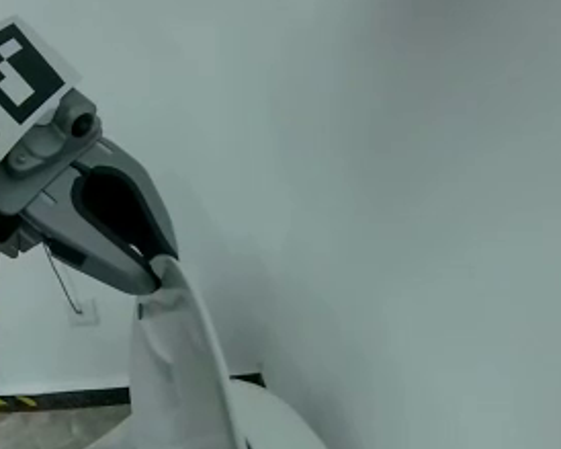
### Tell me the distance from the viewpoint to pixel (x=369, y=388). Roughly is fine. Don't use digits.
Forty-nine centimetres.

### Tell me the distance from the viewpoint to pixel (x=46, y=402). Roughly is fine. Don't use digits.
Seventy-eight centimetres.

### Tell me the distance from the viewpoint to pixel (x=433, y=183). Roughly is fine. Don't use digits.
Forty-two centimetres.

### Tell me the distance from the viewpoint to pixel (x=439, y=294). Roughly is fine. Don't use digits.
Thirty-eight centimetres.

### Tell me the distance from the viewpoint to pixel (x=228, y=212). Roughly is fine. Don't use digits.
Eighty-four centimetres.

